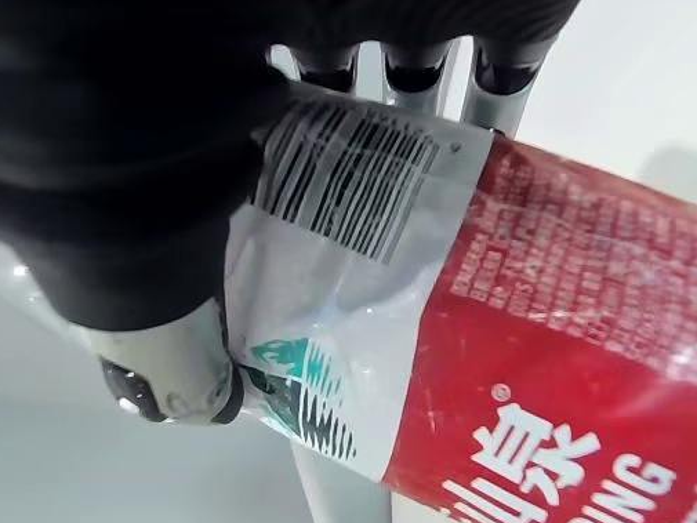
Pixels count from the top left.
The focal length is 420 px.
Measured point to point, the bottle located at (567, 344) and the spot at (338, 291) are 3.8 cm apart.
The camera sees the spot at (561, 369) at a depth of 6.8 cm.
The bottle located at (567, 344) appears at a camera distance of 6.8 cm.
